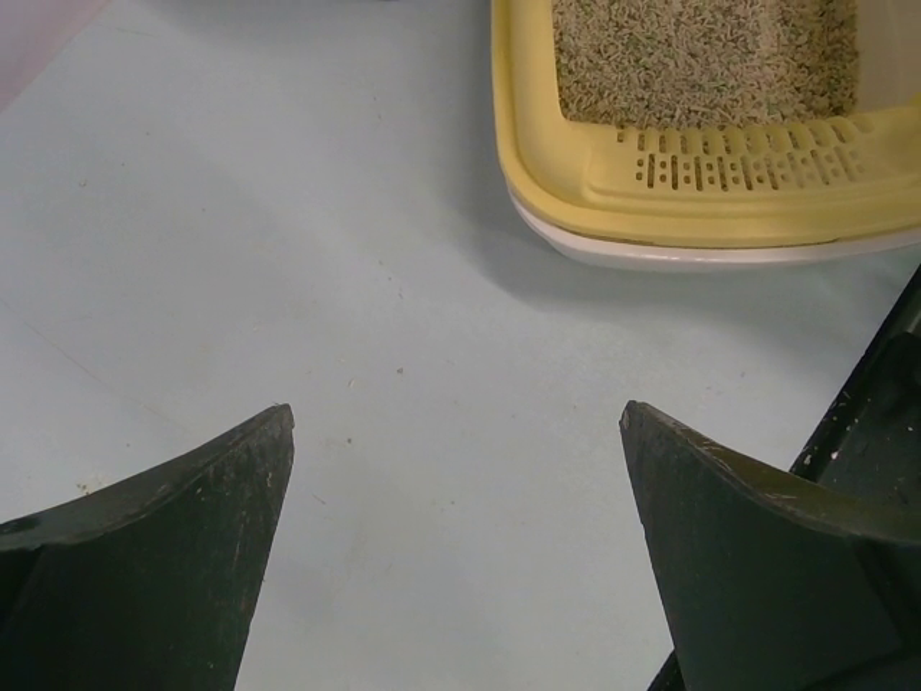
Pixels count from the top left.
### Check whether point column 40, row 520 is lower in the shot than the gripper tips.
yes

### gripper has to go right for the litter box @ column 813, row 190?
yes

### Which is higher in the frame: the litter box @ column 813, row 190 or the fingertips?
the litter box @ column 813, row 190

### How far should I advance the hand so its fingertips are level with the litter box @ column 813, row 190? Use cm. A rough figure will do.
about 17cm

